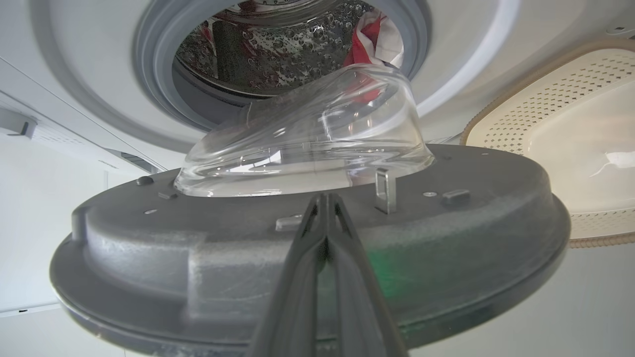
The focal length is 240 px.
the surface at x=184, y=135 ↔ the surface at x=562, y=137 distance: 54.2 cm
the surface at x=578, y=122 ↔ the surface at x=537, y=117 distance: 6.2 cm
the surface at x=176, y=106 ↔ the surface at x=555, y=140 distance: 52.9 cm
